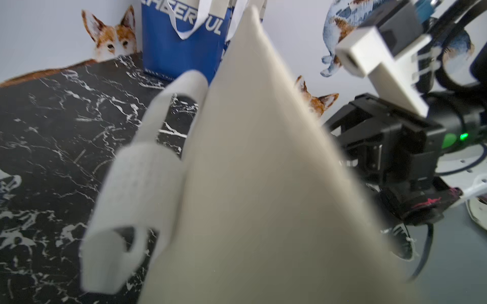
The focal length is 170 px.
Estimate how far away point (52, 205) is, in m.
0.224
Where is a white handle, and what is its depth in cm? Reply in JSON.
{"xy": [205, 14], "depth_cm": 37.1}
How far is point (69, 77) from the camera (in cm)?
37.1
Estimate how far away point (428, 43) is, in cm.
12.5
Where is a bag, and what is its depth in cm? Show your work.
Pixel: (185, 26)
Edge pixels: (142, 41), (225, 41)
Apparent span = 225 - 142 = 83 px
True span ≈ 19.8 cm
Distance from the camera = focal length × true span / apparent span = 170 × 19.8 / 83 = 40.6 cm
